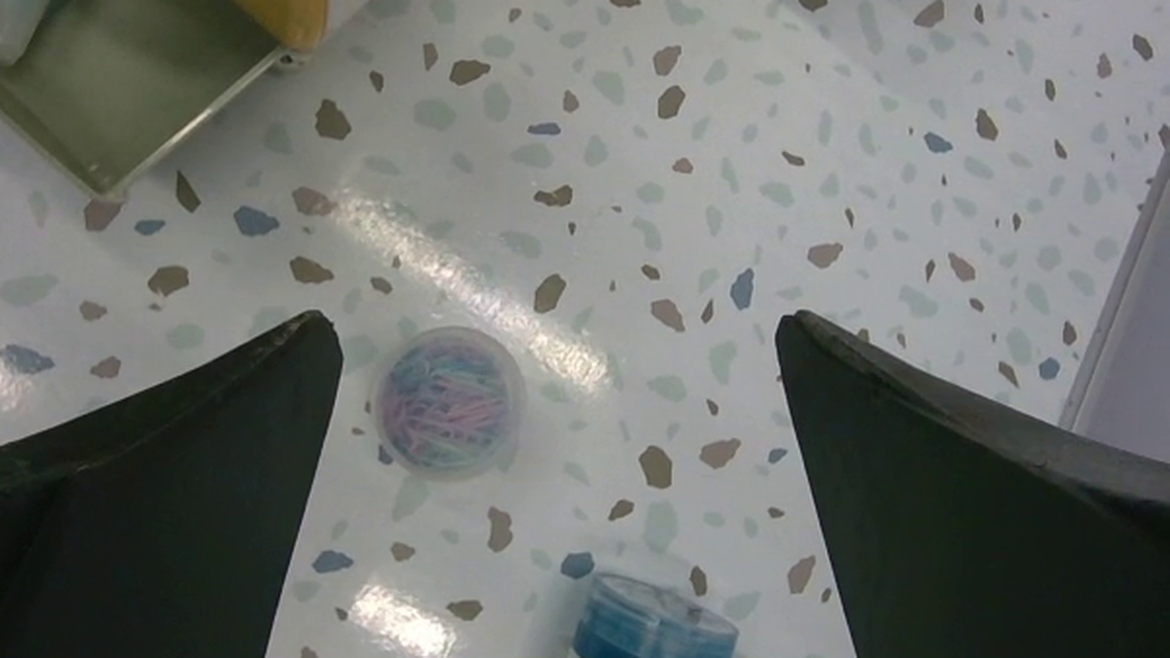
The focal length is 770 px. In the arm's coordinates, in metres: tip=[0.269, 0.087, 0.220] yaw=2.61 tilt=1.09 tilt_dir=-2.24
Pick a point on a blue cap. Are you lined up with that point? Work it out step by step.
Blue cap: at (645, 633)
Spot straight below the gripper: (448, 354)
Offset right in the picture ≈ 0.079 m
Offset up in the picture ≈ -0.108 m
Picture right, in the arm's axes = (cos(yaw), sin(yaw)) = (cos(2.61), sin(2.61)) = (-0.862, 0.507)
Picture up, in the arm's axes = (-sin(yaw), cos(yaw)) = (-0.507, -0.862)
Move = offset right × picture right + offset up × picture up = 0.079 × (-0.862, 0.507) + (-0.108) × (-0.507, -0.862) = (-0.013, 0.133) m
Target = tip + move = (0.269, 0.087) + (-0.013, 0.133) = (0.256, 0.220) m
Length of the move = √((-0.013)² + 0.133²) = 0.134 m
Lined up (within 0.02 m)? 0.134 ≥ 0.02, so no
